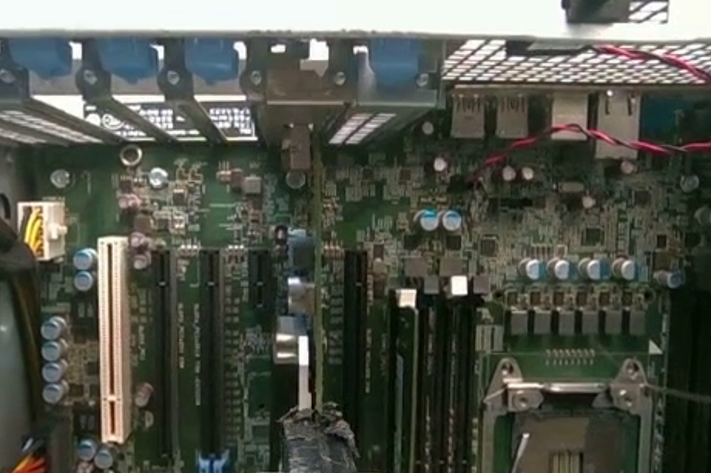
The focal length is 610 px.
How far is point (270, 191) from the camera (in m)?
0.260
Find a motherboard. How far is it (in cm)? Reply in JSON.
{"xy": [466, 302], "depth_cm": 25.6}
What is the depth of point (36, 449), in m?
0.240
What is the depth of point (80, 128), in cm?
20.8
